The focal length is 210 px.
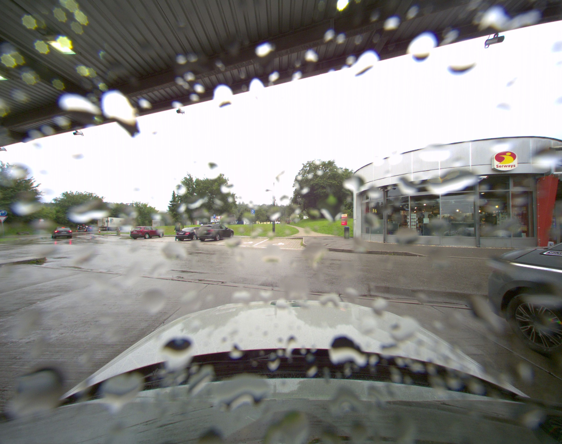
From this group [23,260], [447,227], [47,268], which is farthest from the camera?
[447,227]

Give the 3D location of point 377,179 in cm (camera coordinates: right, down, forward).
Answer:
(620, -274, 1404)

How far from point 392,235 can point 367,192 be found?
382 centimetres

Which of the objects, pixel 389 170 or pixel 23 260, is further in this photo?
pixel 389 170

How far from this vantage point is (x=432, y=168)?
1154 cm

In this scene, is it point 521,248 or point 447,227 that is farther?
point 447,227

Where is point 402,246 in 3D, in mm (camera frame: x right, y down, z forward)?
(6248, 1348, 11177)

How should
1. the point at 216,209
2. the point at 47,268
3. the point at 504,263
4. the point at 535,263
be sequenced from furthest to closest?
1. the point at 216,209
2. the point at 47,268
3. the point at 504,263
4. the point at 535,263

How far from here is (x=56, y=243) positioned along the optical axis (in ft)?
98.4

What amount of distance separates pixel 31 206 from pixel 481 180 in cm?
6887

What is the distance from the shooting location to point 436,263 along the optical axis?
7.55 m

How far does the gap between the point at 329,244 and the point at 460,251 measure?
246 inches

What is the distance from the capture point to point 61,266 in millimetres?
7936

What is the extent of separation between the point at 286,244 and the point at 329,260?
22.5 feet

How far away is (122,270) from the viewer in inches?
279

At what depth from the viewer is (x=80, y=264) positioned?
27.2ft

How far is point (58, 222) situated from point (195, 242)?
58.5 m

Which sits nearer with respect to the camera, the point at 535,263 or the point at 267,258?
the point at 535,263

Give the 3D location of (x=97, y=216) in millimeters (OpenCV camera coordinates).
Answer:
(-54881, -1111, 61528)

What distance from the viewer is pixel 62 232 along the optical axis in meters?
30.3

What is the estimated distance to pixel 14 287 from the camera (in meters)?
5.26

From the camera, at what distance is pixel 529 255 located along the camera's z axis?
2526 mm

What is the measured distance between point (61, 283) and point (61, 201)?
69497mm
